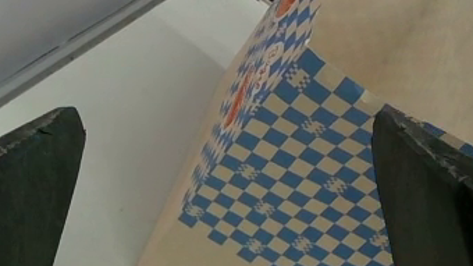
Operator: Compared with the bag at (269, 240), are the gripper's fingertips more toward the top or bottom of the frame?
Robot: The gripper's fingertips are closer to the top edge than the bag at (269, 240).
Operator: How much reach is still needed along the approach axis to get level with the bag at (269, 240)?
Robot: That'd be 54 millimetres.
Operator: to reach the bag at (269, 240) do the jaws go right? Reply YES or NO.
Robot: YES
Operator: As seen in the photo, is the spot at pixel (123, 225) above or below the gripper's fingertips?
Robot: In the photo, the spot at pixel (123, 225) is below the gripper's fingertips.
